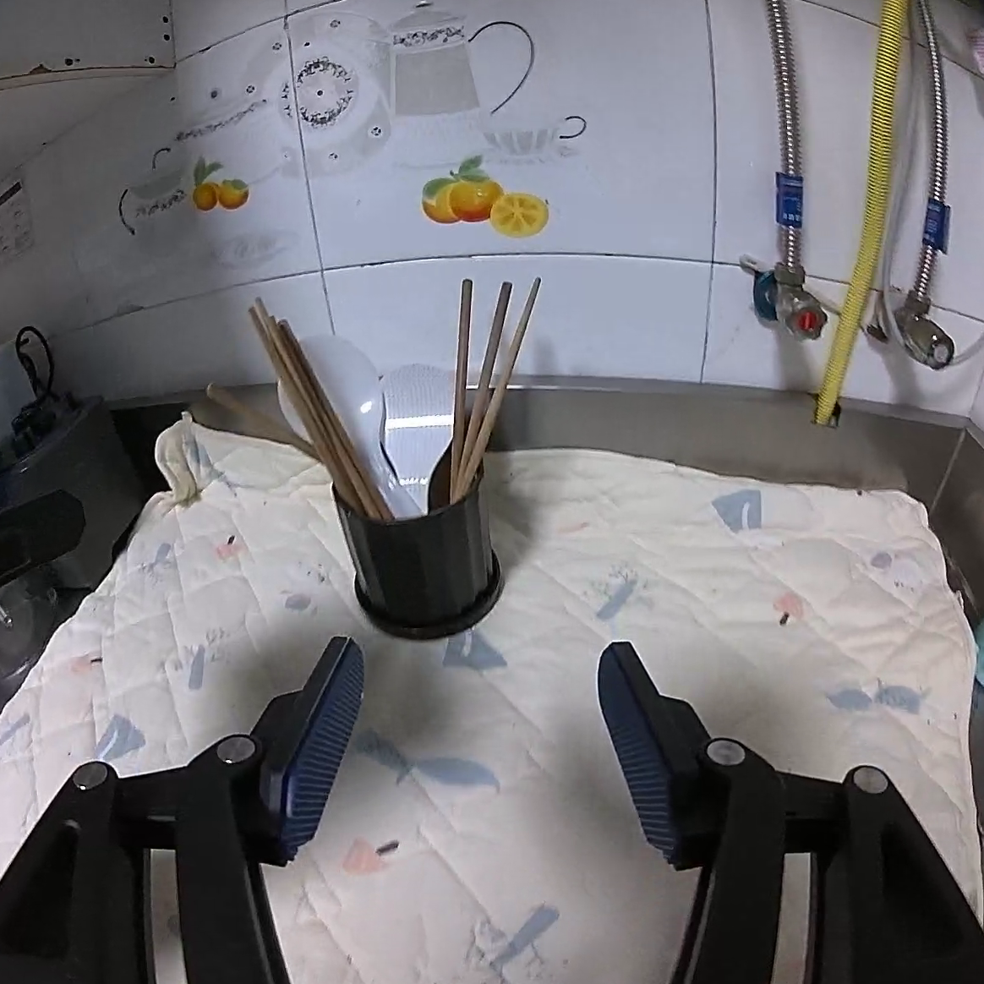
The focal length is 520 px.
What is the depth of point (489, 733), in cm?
30.7
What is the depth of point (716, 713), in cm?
29.5
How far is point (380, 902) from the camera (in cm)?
22.0
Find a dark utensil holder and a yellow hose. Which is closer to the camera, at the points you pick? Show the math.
Dark utensil holder: at (430, 576), depth: about 33.8 cm
Yellow hose: at (829, 405), depth: about 38.1 cm
Compare the depths: 33.8 < 38.1
Closer: dark utensil holder
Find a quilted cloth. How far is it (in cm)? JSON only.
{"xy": [482, 874], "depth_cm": 23.3}
